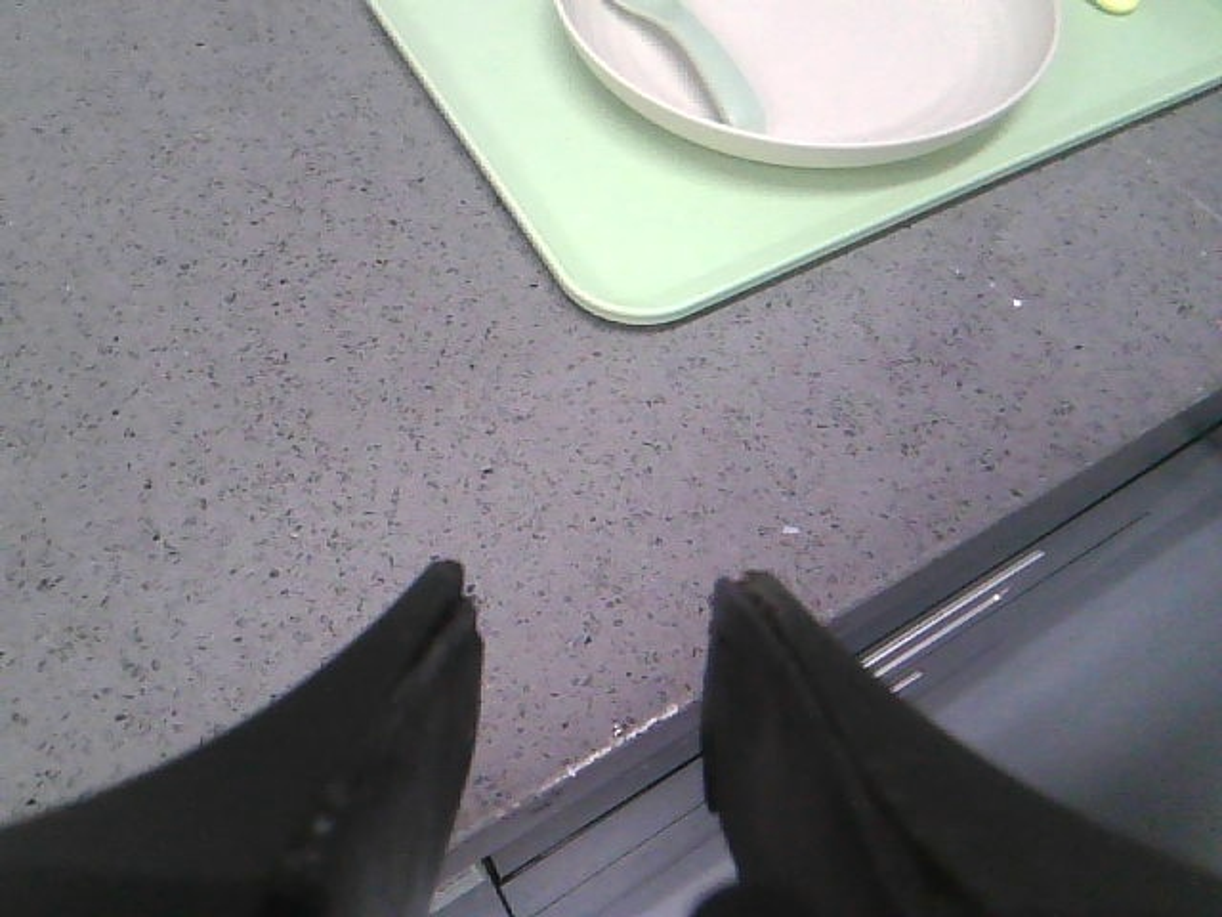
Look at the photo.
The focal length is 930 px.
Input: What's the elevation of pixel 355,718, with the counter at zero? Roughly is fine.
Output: Approx. 192 millimetres
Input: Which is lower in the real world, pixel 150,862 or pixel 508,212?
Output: Pixel 508,212
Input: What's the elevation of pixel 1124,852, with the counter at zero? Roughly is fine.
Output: Approx. 203 millimetres
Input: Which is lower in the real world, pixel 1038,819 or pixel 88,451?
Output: Pixel 88,451
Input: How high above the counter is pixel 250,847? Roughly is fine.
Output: Approx. 205 millimetres
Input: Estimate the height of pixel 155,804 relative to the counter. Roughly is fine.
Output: Approx. 202 millimetres
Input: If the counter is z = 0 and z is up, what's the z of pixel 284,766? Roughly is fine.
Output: Approx. 198 millimetres
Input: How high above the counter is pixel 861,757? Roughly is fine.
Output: Approx. 194 millimetres
